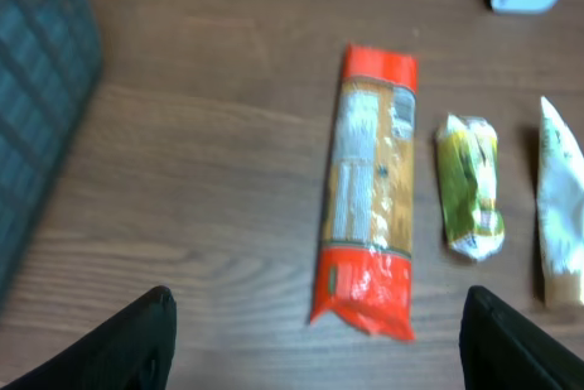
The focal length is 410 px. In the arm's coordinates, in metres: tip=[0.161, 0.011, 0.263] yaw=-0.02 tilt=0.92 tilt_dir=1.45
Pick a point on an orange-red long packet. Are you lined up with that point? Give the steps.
Orange-red long packet: at (365, 258)
Going straight down, the gripper lands at: (266, 347)
Gap right in the image ≈ 0.078 m
Gap up in the image ≈ 0.071 m
Image right, in the arm's axes = (cos(yaw), sin(yaw)) = (cos(-0.02), sin(-0.02)) = (1.000, -0.020)
Image up, in the arm's axes = (-sin(yaw), cos(yaw)) = (0.020, 1.000)
Move = gap right × image right + gap up × image up = 0.078 × (1.000, -0.020) + 0.071 × (0.020, 1.000) = (0.079, 0.069) m
Target = tip + move = (0.161, 0.011) + (0.079, 0.069) = (0.240, 0.080) m
Distance to move = √(0.079² + 0.069²) = 0.105 m
Lined up (within 0.02 m)? 0.105 ≥ 0.02, so no
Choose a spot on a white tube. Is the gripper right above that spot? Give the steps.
White tube: at (572, 245)
Going straight down, the gripper lands at: (266, 347)
Gap right in the image ≈ 0.269 m
Gap up in the image ≈ 0.085 m
Image right, in the arm's axes = (cos(yaw), sin(yaw)) = (cos(-0.02), sin(-0.02)) = (1.000, -0.020)
Image up, in the arm's axes = (-sin(yaw), cos(yaw)) = (0.020, 1.000)
Move = gap right × image right + gap up × image up = 0.269 × (1.000, -0.020) + 0.085 × (0.020, 1.000) = (0.271, 0.080) m
Target = tip + move = (0.161, 0.011) + (0.271, 0.080) = (0.432, 0.091) m
Distance to move = √(0.271² + 0.080²) = 0.283 m
Lined up (within 0.02 m)? 0.283 ≥ 0.02, so no
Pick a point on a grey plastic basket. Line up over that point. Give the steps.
Grey plastic basket: at (3, 41)
Going straight down, the gripper lands at: (266, 347)
Gap right in the image ≈ -0.181 m
Gap up in the image ≈ 0.170 m
Image right, in the arm's axes = (cos(yaw), sin(yaw)) = (cos(-0.02), sin(-0.02)) = (1.000, -0.020)
Image up, in the arm's axes = (-sin(yaw), cos(yaw)) = (0.020, 1.000)
Move = gap right × image right + gap up × image up = -0.181 × (1.000, -0.020) + 0.170 × (0.020, 1.000) = (-0.178, 0.174) m
Target = tip + move = (0.161, 0.011) + (-0.178, 0.174) = (-0.017, 0.185) m
Distance to move = √((-0.178)² + 0.174²) = 0.249 m
Lined up to begin with (within 0.02 m)? 0.249 ≥ 0.02, so no
